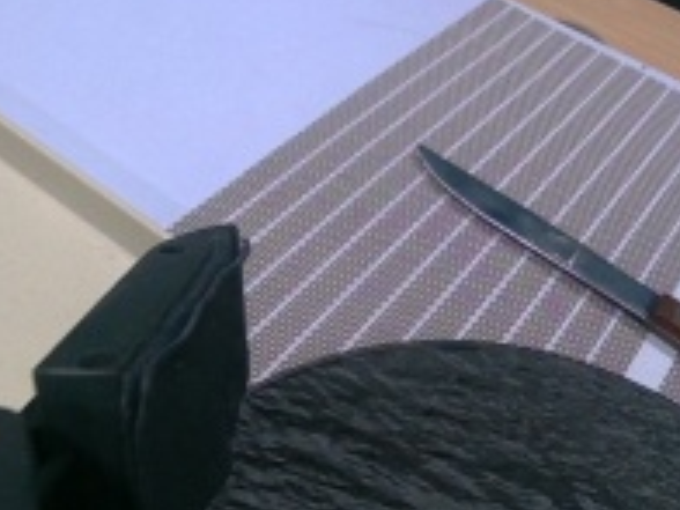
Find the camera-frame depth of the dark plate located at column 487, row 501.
19.6 cm
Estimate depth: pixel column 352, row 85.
32.2 cm
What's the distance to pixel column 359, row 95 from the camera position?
31.8 cm
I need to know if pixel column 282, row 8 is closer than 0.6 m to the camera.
yes
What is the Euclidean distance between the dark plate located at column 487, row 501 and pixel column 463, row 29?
23.6 cm
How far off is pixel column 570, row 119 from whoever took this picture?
31.7 cm
